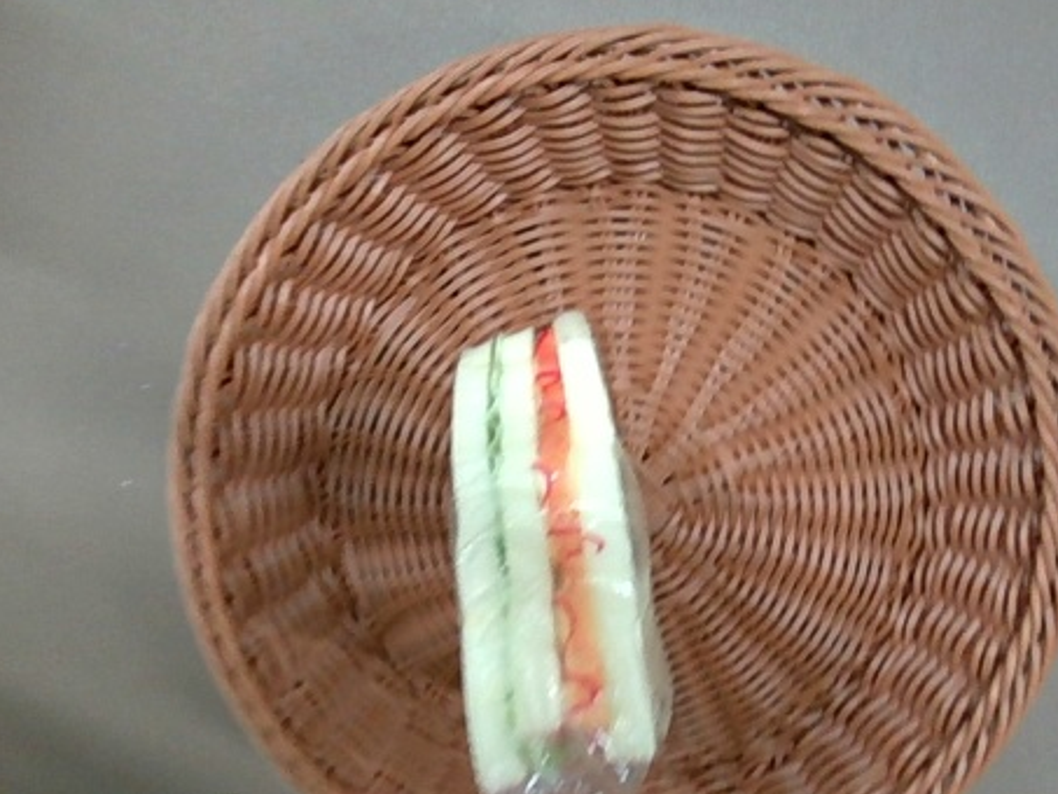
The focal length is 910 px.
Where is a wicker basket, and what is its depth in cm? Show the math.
Pixel: (886, 419)
Endpoints: (295, 784), (967, 173)
Span in the image = √((967 − 295)² + (784 − 173)²) = 908 px
True span ≈ 28.9 cm
Distance = focal length × true span / span in the image = 910 × 28.9 / 908 = 29.0 cm
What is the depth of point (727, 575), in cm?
33.1
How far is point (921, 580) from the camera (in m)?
0.326
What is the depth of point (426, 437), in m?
0.327
